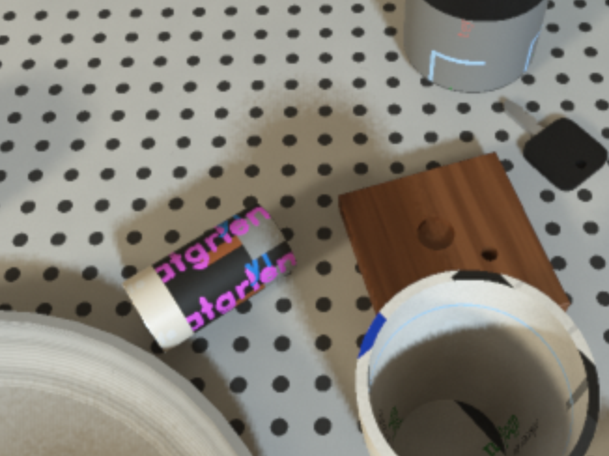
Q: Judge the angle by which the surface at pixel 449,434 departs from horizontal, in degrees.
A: 0
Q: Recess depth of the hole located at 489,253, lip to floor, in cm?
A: 0.6
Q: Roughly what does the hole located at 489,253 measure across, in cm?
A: 0.6
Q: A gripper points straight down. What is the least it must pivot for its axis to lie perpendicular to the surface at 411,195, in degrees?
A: 0
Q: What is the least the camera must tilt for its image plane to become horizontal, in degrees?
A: 29
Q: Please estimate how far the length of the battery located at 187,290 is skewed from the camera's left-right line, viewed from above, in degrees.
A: 34
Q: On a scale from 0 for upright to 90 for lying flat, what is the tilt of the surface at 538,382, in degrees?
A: 5
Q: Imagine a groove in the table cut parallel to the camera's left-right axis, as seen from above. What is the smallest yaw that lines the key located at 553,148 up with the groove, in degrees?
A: 53
